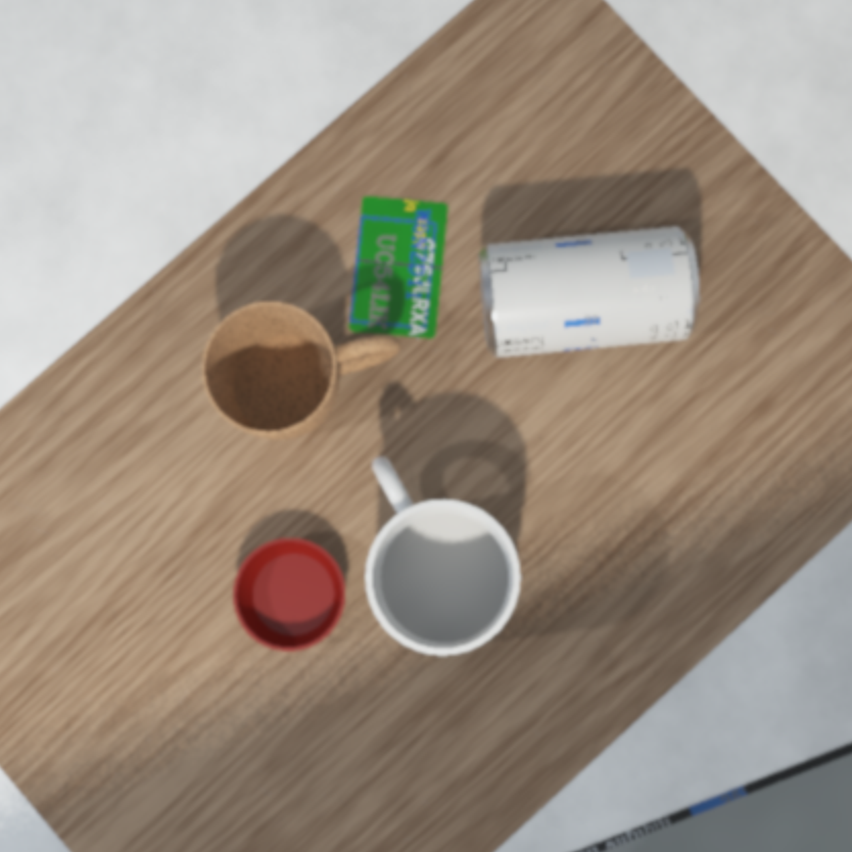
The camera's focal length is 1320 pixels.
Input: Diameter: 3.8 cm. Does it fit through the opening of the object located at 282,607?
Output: Yep
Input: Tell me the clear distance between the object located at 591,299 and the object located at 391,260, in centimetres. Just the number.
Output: 2.5
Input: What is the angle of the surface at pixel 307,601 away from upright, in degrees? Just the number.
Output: 90
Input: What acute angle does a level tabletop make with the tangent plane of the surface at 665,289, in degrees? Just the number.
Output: 16
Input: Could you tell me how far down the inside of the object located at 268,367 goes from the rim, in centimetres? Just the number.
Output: 6.6
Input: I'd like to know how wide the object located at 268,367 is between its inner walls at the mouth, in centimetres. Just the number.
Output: 7.2
